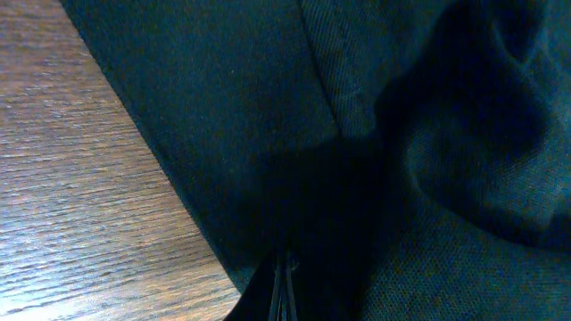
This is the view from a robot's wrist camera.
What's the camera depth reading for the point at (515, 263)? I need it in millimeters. 101
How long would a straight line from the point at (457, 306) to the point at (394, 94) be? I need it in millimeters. 76
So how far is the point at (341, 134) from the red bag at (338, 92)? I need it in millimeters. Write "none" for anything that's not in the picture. none
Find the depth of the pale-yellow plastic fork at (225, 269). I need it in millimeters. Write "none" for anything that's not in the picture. none
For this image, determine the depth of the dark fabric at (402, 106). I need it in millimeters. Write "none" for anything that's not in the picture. 107
